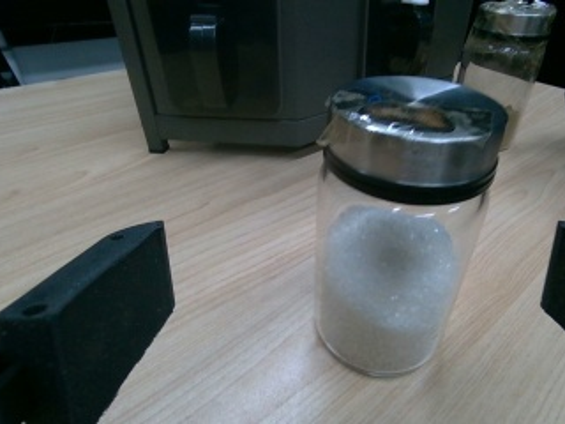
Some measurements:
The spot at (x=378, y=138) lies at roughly 0.099 m from the camera.
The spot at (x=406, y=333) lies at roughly 0.133 m from the camera.
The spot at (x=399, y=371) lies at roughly 0.146 m from the camera.
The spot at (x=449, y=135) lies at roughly 0.095 m from the camera.
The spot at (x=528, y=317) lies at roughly 0.169 m from the camera.
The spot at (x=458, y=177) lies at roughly 0.100 m from the camera.
